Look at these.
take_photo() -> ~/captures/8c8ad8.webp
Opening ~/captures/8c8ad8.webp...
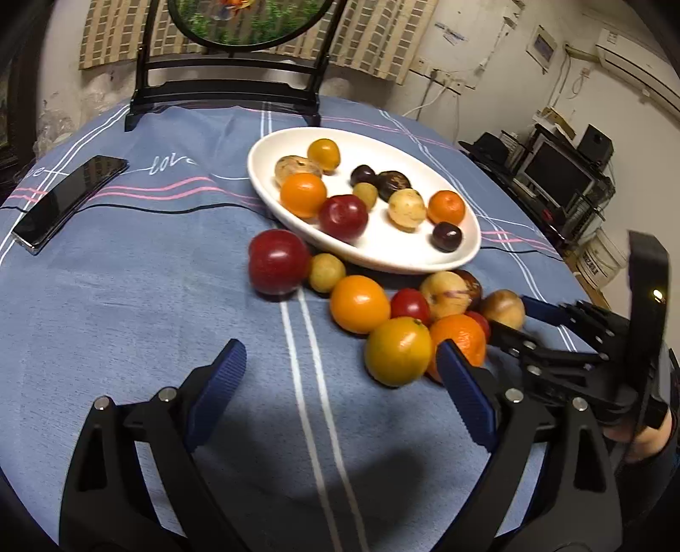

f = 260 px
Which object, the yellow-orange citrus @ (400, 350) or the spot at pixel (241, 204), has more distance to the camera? the spot at pixel (241, 204)
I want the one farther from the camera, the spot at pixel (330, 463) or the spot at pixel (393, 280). the spot at pixel (393, 280)
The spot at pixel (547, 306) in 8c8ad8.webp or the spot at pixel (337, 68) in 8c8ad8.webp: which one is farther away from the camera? the spot at pixel (337, 68) in 8c8ad8.webp
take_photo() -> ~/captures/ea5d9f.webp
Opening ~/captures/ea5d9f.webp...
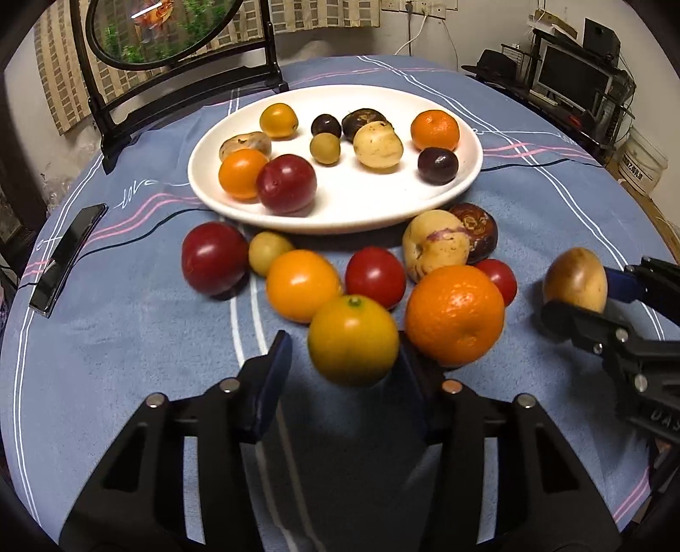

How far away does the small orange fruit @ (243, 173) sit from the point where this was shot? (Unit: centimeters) roughly 15.9 cm
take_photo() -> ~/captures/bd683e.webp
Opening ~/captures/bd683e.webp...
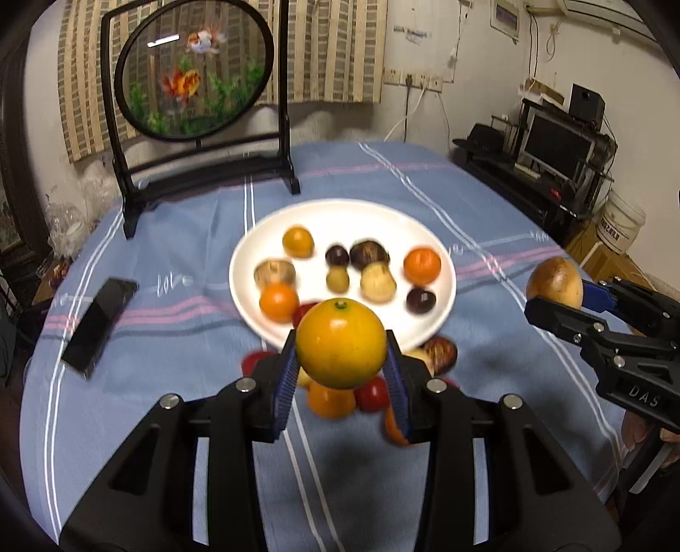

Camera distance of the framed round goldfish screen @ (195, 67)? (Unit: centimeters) roughly 29.7 cm
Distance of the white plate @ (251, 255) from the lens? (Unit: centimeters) roughly 30.1 cm
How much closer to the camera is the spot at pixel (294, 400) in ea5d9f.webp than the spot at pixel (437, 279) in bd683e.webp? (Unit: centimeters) 18.1 cm
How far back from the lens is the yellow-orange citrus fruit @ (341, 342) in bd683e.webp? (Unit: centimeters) roughly 8.9 cm
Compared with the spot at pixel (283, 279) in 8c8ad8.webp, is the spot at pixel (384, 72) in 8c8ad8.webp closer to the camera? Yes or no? no
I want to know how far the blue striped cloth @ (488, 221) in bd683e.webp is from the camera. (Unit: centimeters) roughly 40.9 cm
